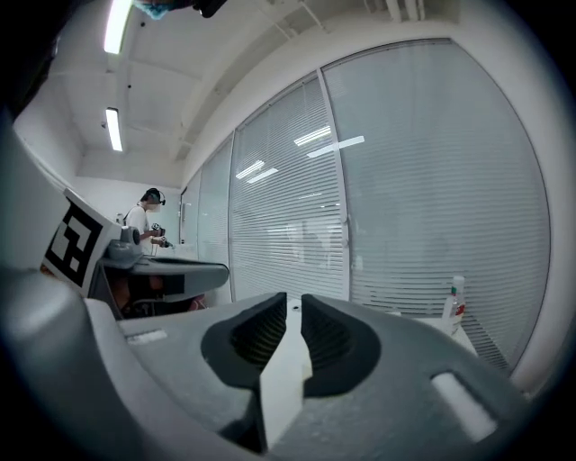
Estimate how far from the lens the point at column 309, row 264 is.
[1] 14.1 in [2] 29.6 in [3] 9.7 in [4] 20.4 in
2
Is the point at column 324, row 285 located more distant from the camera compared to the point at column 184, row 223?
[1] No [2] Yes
1
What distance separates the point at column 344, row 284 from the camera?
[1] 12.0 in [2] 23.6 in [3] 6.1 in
2
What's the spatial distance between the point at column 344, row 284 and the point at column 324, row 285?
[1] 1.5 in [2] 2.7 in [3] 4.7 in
3
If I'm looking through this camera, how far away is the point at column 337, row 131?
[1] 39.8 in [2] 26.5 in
2
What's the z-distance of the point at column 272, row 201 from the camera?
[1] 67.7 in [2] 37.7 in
2
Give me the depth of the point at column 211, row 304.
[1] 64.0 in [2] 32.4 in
1
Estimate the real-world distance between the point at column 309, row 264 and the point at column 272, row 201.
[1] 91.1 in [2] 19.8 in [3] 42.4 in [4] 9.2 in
2
